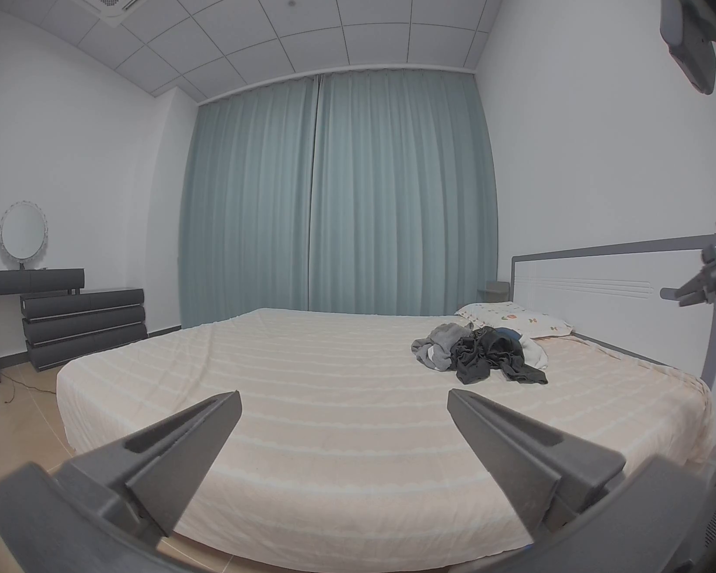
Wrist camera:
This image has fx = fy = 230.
[INFO] point (327, 251) to point (450, 270) straight line (metres): 1.08
[INFO] deeper object, point (347, 441) vs point (433, 292): point (433, 292)
[INFO] camera depth of point (359, 323) (metres): 1.33
[INFO] point (450, 270) camera depth (metres): 1.88
[INFO] point (199, 213) depth from viewpoint (metres): 2.07
[INFO] measured depth of point (327, 251) (metres): 1.95
